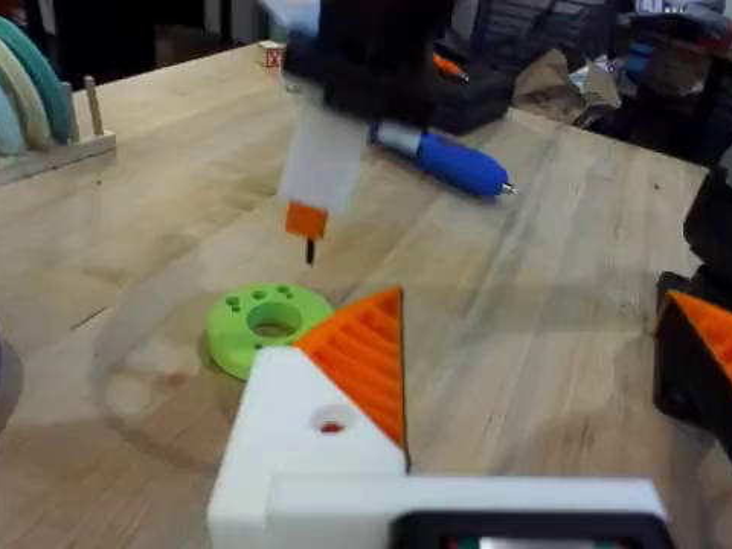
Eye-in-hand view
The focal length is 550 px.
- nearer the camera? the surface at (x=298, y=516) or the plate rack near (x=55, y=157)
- The surface at (x=298, y=516)
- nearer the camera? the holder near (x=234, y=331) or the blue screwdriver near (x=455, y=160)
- The holder
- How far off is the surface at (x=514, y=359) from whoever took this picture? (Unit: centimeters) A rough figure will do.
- Approx. 42 centimeters
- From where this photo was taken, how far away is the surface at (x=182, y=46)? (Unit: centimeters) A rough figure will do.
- Approx. 239 centimeters
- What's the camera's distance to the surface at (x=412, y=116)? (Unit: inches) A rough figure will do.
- Approx. 9 inches
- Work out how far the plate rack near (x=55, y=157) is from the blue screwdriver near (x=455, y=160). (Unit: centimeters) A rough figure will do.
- Approx. 40 centimeters
